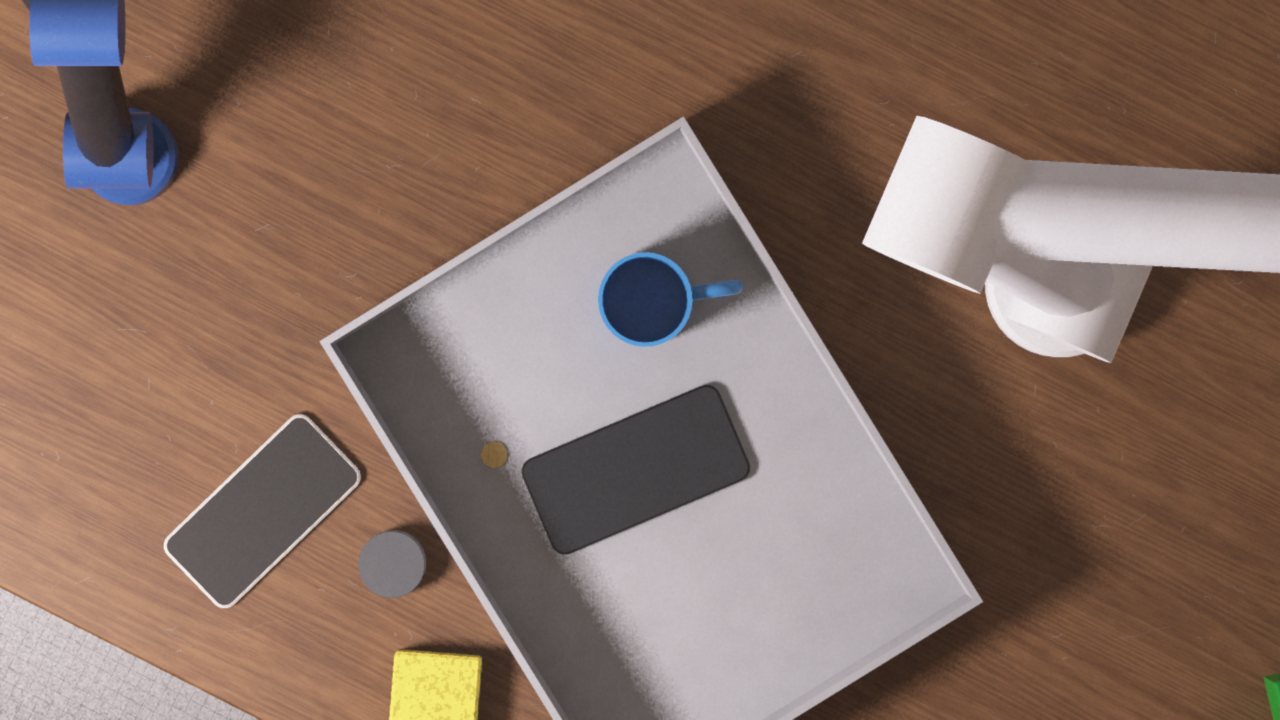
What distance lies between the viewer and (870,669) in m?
3.49

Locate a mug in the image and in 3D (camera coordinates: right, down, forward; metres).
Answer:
(651, 298), at (0.008, -0.044, 3.555)

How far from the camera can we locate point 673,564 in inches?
140.19

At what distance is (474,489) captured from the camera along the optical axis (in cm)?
356.0

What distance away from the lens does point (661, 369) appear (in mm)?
3560

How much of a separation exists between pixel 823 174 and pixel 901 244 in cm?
49.1

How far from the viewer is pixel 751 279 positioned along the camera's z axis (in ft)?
11.68

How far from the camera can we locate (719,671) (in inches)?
140.21

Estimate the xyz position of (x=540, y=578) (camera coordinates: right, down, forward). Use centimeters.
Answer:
(-7.1, 15.6, 356.1)

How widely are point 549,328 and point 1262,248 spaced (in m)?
0.65

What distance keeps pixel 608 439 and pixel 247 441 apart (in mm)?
259

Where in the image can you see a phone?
[635,469]

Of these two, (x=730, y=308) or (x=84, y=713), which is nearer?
(x=730, y=308)

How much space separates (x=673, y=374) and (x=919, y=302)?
0.602ft

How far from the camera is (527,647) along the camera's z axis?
140.20 inches

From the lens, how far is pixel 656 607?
3561 millimetres

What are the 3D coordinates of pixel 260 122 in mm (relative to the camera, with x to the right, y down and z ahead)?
(-272, -170, 3562)

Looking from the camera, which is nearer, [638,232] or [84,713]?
[638,232]
